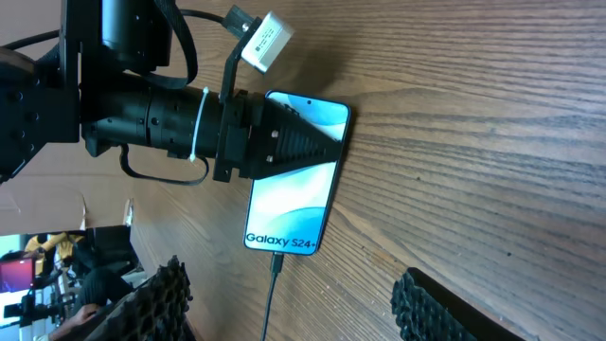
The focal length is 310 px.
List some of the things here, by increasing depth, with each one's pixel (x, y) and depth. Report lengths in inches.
- smartphone: [288, 212]; 11.9 in
- black charging cable: [276, 262]; 13.4 in
- black office chair: [112, 246]; 119.9 in

